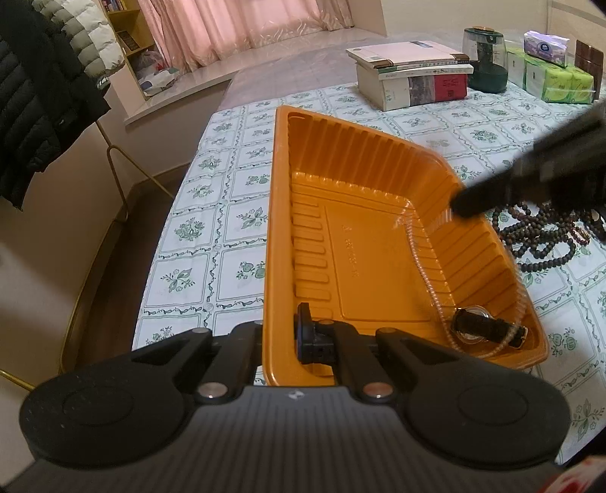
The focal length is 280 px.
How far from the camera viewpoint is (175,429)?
41mm

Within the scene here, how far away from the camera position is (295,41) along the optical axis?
4.767 feet

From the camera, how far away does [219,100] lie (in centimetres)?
126.9

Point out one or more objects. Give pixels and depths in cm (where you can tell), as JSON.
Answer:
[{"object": "clear bead strand", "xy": [423, 272]}, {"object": "watch", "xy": [483, 330], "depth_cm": 17.2}, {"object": "orange tray", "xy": [278, 226], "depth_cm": 14.9}]

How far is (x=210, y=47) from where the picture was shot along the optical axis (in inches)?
63.11

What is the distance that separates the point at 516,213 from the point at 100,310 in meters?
1.425

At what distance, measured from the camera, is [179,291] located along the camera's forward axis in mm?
311

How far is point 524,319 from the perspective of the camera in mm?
160

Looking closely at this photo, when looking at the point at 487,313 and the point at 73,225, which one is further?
the point at 73,225

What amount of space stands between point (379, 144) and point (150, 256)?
1189 millimetres

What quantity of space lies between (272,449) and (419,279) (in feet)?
0.750

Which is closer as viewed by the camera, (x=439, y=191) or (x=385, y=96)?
(x=439, y=191)

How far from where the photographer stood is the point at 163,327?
0.280 meters

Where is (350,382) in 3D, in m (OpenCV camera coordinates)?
(0.014, 0.035, 0.062)

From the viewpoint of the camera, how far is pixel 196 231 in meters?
0.376

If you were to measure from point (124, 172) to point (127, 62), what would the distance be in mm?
693

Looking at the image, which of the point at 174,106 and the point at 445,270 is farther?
the point at 174,106

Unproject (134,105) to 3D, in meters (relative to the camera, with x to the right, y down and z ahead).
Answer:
(-0.944, -0.788, 1.325)
